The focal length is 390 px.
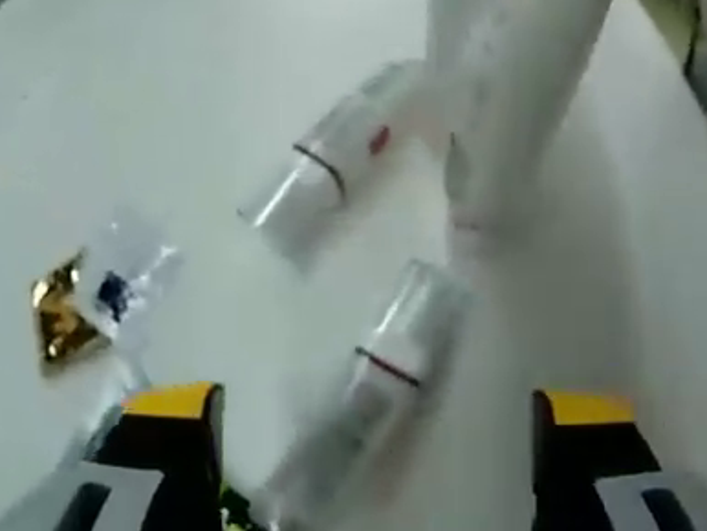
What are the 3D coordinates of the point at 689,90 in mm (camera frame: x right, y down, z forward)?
(252, -123, 188)

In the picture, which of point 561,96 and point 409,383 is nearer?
point 561,96

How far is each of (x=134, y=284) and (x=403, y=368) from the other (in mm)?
147

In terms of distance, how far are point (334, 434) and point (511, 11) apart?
0.13 m

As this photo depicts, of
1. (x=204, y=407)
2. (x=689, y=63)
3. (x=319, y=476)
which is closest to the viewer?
(x=204, y=407)

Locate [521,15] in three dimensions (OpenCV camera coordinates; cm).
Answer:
(3.1, -4.5, 5.6)

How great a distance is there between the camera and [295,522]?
12.1cm

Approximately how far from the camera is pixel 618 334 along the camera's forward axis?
0.500ft

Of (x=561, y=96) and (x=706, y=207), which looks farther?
(x=706, y=207)

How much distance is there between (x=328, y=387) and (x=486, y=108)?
0.13m

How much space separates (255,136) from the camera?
0.21m

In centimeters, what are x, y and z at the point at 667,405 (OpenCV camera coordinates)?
(15.0, 7.5, 13.6)

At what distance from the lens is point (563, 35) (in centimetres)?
5.6

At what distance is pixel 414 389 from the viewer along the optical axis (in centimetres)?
13.6

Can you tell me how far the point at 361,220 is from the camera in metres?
0.19

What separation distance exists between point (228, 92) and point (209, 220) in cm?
9.3

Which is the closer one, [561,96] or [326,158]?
[561,96]

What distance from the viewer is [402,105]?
0.17 m

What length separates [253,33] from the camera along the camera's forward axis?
0.24 m

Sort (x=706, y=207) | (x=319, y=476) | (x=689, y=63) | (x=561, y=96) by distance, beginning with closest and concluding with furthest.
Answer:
(x=561, y=96) → (x=319, y=476) → (x=706, y=207) → (x=689, y=63)

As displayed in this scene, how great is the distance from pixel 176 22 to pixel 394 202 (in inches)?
10.37

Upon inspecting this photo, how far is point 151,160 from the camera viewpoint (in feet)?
0.71

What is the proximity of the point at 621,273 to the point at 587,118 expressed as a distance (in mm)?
98
